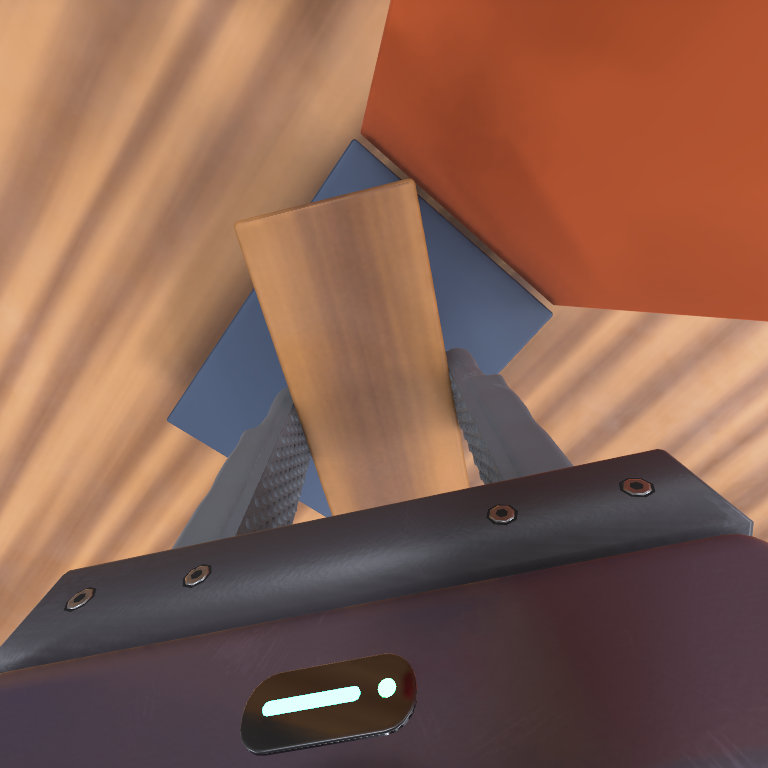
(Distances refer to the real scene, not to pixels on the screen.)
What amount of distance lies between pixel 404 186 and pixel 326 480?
0.371ft

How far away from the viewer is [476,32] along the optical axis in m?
0.117

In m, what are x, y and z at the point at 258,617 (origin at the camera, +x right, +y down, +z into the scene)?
(-0.017, 0.032, 0.059)

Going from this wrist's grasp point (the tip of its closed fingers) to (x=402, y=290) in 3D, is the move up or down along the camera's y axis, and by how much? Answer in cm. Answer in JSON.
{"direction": "up", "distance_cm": 3.6}

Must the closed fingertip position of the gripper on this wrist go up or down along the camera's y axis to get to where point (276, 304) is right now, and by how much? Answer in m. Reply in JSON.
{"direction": "up", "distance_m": 0.031}

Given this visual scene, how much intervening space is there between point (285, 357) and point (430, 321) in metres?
0.053

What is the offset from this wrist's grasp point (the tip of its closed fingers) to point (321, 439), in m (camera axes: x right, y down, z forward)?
(-0.022, 0.018, -0.020)

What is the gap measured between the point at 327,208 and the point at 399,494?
0.370 feet

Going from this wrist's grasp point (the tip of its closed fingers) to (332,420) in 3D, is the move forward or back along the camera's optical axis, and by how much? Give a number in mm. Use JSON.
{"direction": "back", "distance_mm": 23}

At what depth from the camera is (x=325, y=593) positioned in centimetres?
6.0

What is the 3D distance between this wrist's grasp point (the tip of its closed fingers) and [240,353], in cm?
13.2

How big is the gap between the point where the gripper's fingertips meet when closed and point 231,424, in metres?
0.154

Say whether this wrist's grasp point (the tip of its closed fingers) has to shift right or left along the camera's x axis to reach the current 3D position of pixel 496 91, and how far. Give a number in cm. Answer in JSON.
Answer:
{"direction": "right", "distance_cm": 3.8}

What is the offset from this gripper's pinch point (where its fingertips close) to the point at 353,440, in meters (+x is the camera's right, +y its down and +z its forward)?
(-0.009, 0.018, -0.019)

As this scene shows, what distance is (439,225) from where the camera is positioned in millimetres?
250

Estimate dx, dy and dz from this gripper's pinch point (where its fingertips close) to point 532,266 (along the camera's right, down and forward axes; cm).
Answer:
(8.8, -7.1, 5.6)

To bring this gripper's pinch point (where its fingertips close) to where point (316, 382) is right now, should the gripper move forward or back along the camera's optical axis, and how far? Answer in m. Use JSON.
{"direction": "back", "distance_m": 0.029}

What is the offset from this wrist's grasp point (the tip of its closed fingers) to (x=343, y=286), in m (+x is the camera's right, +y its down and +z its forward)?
(-0.011, -0.037, -0.042)

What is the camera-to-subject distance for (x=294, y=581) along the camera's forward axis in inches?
2.50

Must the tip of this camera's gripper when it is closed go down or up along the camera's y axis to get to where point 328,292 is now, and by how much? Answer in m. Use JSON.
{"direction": "up", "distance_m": 0.035}
